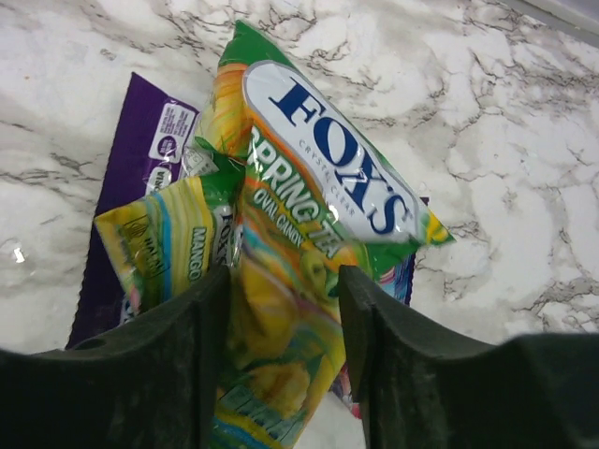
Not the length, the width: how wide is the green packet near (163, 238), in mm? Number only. 45
